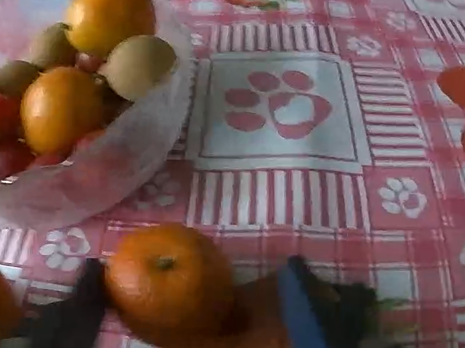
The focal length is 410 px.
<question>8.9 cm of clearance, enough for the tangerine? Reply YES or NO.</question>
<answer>YES</answer>
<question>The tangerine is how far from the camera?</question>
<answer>about 10.5 cm</answer>
